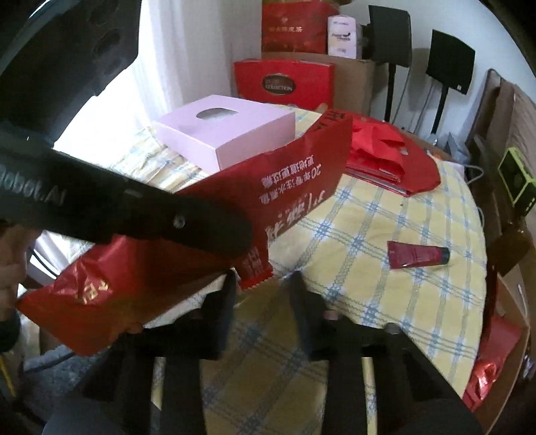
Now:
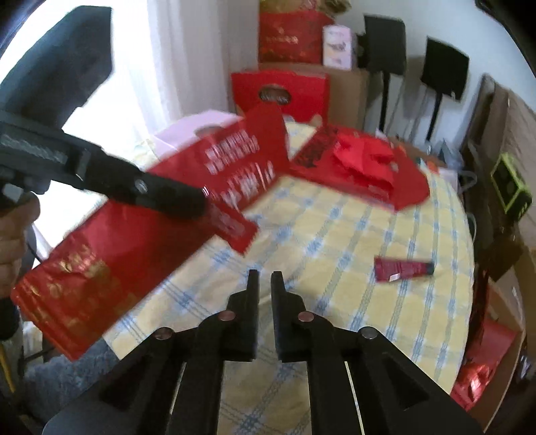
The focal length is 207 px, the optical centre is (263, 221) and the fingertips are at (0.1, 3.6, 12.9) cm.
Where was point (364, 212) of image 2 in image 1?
[375, 196]
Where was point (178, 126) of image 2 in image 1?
[180, 112]
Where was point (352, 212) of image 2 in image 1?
[362, 195]
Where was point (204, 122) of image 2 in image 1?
[207, 106]
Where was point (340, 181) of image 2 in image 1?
[349, 163]
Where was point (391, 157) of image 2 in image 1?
[401, 142]
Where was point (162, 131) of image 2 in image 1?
[163, 116]
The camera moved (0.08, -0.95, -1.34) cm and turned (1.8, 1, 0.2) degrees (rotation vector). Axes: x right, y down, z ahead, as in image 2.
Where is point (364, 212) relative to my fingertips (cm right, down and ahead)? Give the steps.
Match in image 1: (375, 196)
Lens distortion: too large to triangulate
Depth by eye ≈ 18.8 cm
Right of the camera ≈ 10.2 cm
Down from the camera ≈ -0.9 cm
From the fingertips = (right, down, depth) − fingertips = (10.2, -0.9, 18.8) − (0.1, 3.6, 12.9) = (10.1, -4.5, 5.9) cm
If I closed now, would that point be between the fingertips? no
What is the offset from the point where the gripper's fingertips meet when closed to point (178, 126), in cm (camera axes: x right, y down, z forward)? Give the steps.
Match in image 1: (180, 112)
Lens distortion: too large to triangulate
Depth by eye ≈ 26.8 cm
Right of the camera ≈ -12.8 cm
Down from the camera ≈ -14.3 cm
From the fingertips = (right, down, depth) − fingertips = (-12.8, -14.3, 26.8) − (0.1, 3.6, 12.9) = (-12.9, -17.9, 13.9) cm
If I closed now, would that point be between the fingertips? no
